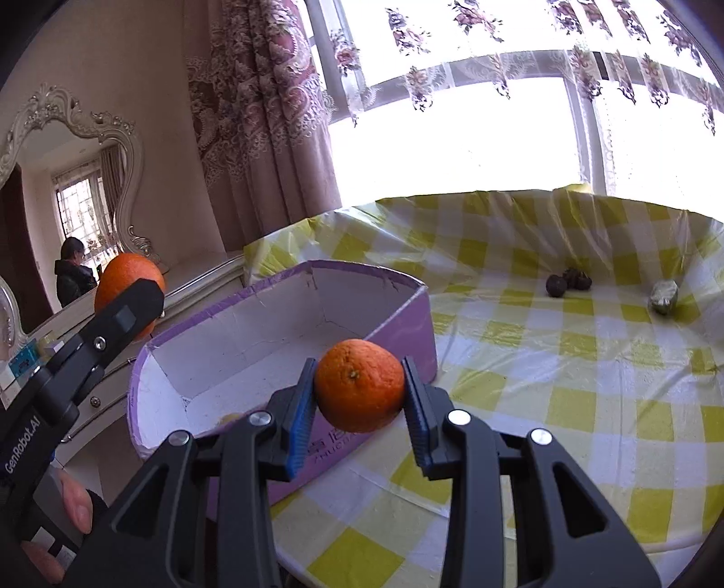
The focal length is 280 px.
### From where this photo was taken, how far away is the smaller orange near (360, 385) in centimeters? A rough figure will do.
9 centimetres.

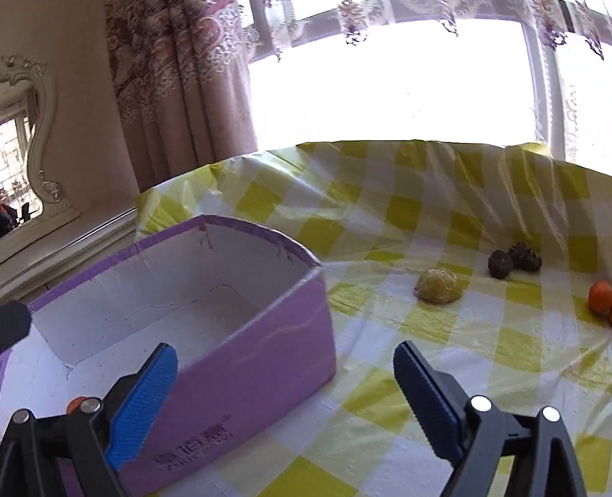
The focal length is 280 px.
### From where this photo was taken, how far away is the yellow-and-white checked plastic tablecloth near (379, 426) in centimeters? A rough figure will do.
19 centimetres.

